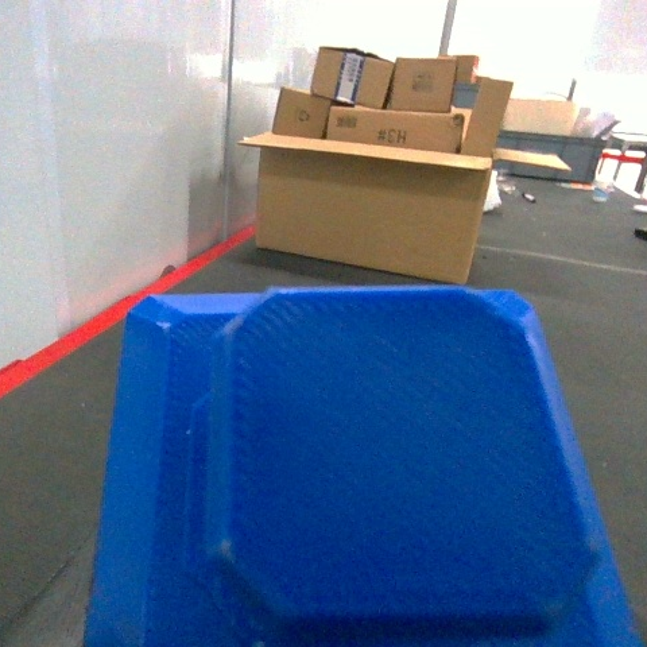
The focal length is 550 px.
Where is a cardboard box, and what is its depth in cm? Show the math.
Location: (425, 131)
Edge pixels: (328, 125), (461, 133)
Size in the image = sqrt((461 - 328)^2 + (133 - 125)^2) = 133 px
Actual size ≈ 26.3 cm
Distance from the camera = focal length * actual size / size in the image = 550 * 26.3 / 133 = 108.8 cm
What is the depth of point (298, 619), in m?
0.054
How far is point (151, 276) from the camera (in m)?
1.023
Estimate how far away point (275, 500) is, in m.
0.059
